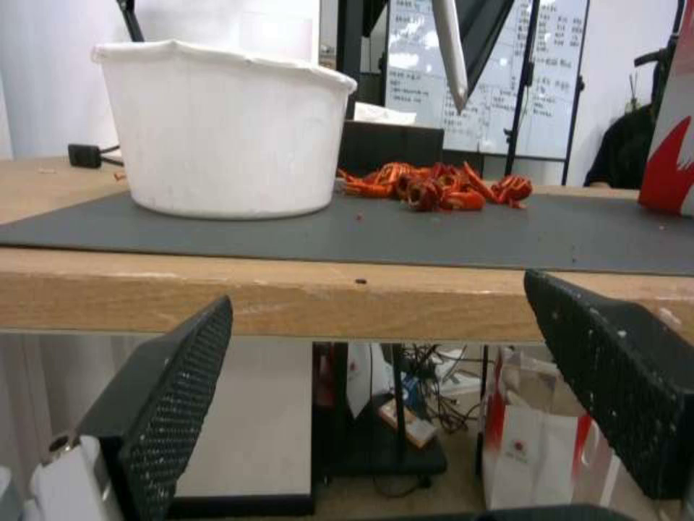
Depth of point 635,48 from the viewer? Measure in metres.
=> 2.615 m
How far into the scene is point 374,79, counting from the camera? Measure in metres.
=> 2.628 m
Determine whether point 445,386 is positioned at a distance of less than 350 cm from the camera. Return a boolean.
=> true
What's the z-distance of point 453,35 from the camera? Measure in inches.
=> 38.9 in
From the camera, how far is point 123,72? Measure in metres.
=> 0.245 m
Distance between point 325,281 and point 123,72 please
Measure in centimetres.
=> 19.4 cm
